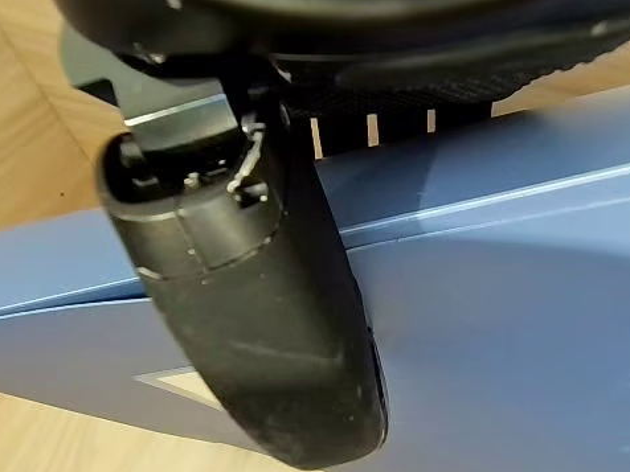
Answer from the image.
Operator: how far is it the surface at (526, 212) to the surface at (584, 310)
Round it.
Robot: 0.04m.
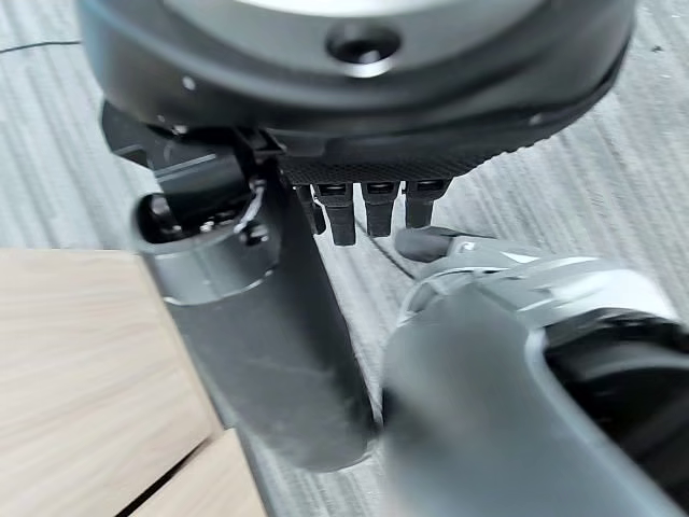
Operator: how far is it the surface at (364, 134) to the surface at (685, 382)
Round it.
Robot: 0.13m.
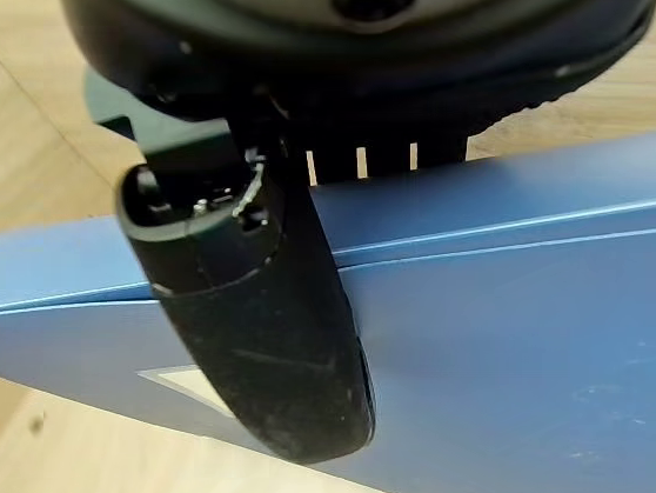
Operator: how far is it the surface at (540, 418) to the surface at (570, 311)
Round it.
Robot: 0.05m.
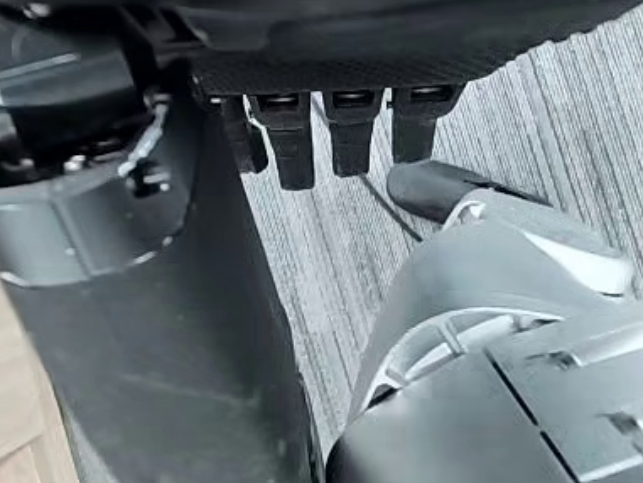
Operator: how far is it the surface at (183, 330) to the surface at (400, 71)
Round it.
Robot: 0.05m.
